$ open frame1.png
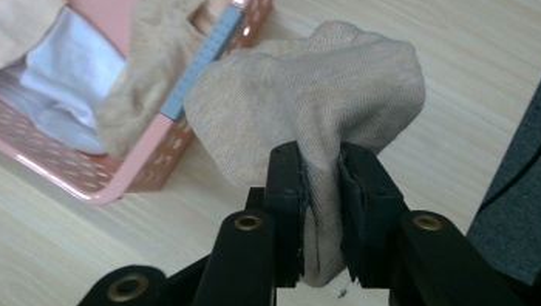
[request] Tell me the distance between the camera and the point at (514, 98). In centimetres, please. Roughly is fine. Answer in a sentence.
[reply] The camera is separated from the point at (514, 98) by 26 cm.
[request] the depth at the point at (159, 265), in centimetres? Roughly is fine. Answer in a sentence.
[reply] From the lens, the point at (159, 265) is about 27 cm away.
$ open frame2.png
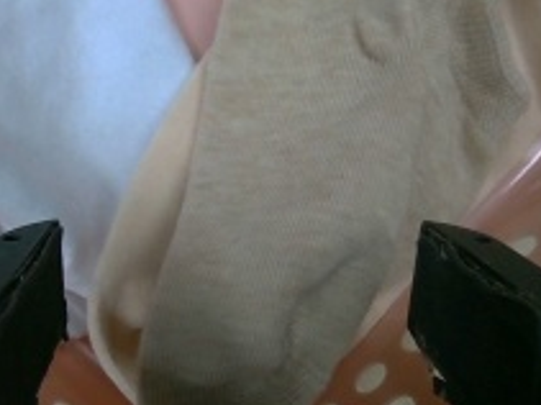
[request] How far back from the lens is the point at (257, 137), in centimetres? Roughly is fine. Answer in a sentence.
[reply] Along the camera's viewing axis, the point at (257, 137) is 11 cm out.
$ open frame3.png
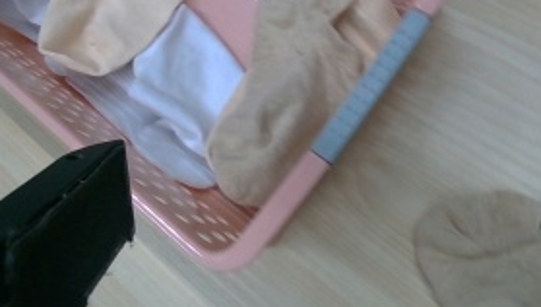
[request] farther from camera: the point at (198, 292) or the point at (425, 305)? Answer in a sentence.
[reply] Given the point at (198, 292) and the point at (425, 305), the farther one from the lens is the point at (198, 292).
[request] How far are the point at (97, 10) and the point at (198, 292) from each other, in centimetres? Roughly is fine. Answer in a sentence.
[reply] The 3D distance between the point at (97, 10) and the point at (198, 292) comes to 21 cm.
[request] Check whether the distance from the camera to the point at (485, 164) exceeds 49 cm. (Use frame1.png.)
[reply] no
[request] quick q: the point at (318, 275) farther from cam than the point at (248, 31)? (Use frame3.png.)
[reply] no
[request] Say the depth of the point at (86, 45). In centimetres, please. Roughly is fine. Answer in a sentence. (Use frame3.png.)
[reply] The distance from the camera to the point at (86, 45) is 30 cm.
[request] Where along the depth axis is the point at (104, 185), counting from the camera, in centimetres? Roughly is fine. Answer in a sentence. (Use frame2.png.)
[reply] Relative to the camera, the point at (104, 185) sits at a depth of 13 cm.
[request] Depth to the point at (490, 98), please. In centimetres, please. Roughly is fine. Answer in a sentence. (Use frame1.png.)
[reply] The distance between the lens and the point at (490, 98) is 26 cm.
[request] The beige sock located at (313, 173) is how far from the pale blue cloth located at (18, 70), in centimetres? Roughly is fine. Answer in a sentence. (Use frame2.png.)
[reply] The pale blue cloth located at (18, 70) and the beige sock located at (313, 173) are 7 cm apart.
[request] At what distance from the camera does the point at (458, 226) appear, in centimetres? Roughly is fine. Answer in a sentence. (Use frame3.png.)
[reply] The depth of the point at (458, 226) is 23 cm.
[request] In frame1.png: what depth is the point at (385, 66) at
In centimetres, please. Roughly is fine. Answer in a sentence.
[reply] In camera coordinates, the point at (385, 66) has a depth of 11 cm.
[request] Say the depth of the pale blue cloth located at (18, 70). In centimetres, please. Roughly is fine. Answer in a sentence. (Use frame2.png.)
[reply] The pale blue cloth located at (18, 70) lies at roughly 11 cm from the camera.
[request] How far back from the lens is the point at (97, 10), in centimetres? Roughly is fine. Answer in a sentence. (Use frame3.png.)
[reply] Measured from the camera, the point at (97, 10) is 31 cm away.
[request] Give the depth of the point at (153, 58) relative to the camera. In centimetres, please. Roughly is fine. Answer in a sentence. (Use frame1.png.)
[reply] The point at (153, 58) appears at a camera distance of 27 cm.
